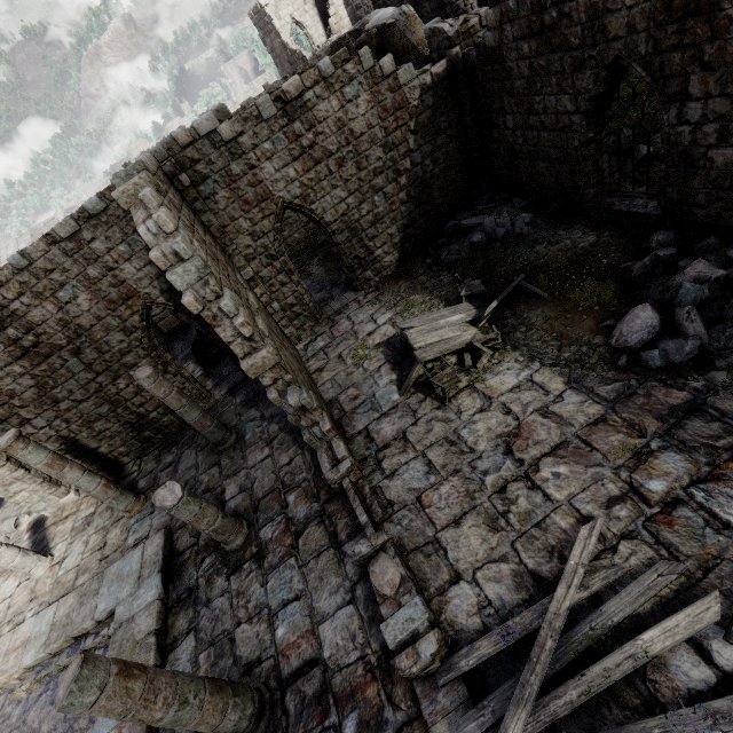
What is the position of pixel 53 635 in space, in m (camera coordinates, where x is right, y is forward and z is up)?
(-7.55, 8.84, -6.48)

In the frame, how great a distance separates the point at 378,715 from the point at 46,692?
8.67 metres

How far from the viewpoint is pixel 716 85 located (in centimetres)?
621

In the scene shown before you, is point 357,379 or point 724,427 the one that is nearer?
point 724,427

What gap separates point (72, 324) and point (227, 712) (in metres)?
10.7

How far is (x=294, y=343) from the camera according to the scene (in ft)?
43.8

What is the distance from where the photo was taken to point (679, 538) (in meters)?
5.10

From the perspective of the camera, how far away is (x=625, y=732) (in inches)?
161

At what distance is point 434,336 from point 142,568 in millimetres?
9217

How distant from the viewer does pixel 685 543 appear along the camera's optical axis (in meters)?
5.04

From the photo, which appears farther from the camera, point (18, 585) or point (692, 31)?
point (18, 585)

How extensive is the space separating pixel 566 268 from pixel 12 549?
17.5m

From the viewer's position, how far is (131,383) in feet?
40.4

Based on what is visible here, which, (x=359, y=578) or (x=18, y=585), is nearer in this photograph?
(x=359, y=578)

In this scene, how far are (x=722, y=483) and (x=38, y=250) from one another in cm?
1536

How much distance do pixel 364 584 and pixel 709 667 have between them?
466 centimetres

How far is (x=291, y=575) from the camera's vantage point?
24.3 ft

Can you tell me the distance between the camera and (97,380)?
1189 centimetres

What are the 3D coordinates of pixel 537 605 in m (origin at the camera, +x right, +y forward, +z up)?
(2.43, 5.21, -3.39)

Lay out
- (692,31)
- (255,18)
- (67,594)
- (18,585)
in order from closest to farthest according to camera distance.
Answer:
(692,31)
(67,594)
(18,585)
(255,18)

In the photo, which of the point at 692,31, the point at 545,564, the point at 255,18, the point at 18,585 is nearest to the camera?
the point at 545,564

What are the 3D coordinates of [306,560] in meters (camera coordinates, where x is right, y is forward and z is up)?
(-1.23, 7.47, -3.96)

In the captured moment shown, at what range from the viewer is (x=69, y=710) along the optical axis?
3.89 meters
